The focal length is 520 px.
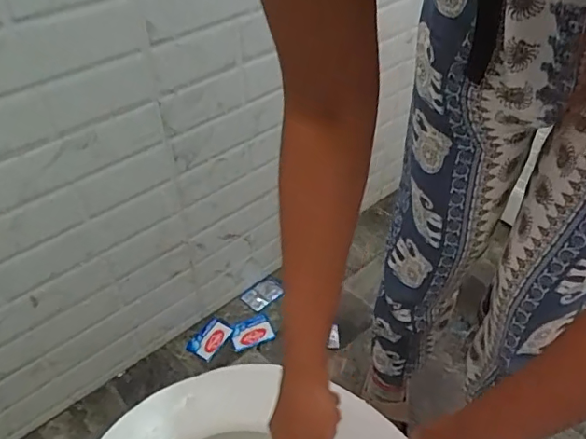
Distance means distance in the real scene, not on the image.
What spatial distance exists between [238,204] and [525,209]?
0.575 meters

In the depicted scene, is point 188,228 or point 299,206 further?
point 188,228

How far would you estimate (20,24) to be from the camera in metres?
0.588

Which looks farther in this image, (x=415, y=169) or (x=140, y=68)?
(x=140, y=68)

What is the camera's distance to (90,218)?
800 millimetres

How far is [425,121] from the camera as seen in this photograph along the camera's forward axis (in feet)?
1.833

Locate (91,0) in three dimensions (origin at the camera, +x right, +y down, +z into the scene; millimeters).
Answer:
(-232, -253, 626)

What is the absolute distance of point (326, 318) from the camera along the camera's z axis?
0.427 meters

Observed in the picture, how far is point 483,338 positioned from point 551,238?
0.226m

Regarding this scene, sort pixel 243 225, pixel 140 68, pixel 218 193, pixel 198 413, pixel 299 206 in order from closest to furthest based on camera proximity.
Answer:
1. pixel 299 206
2. pixel 198 413
3. pixel 140 68
4. pixel 218 193
5. pixel 243 225

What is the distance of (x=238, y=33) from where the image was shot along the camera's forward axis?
2.613 ft

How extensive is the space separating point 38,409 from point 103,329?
0.177m

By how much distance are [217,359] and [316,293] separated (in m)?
0.719

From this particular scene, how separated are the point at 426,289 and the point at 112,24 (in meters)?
0.515

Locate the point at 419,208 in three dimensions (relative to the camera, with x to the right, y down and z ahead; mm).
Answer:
(154, -14, 625)

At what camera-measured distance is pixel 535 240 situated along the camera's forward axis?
53.9 centimetres

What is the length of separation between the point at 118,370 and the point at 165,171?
1.453ft

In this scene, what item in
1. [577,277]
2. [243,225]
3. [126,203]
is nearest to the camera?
[577,277]

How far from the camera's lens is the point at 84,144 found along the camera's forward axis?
2.395 ft

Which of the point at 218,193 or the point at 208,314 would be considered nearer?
the point at 218,193

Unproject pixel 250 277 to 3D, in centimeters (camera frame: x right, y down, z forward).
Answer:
(-9.5, 13.1, 118.3)

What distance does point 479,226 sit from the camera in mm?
593

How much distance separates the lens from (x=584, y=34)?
15.76 inches
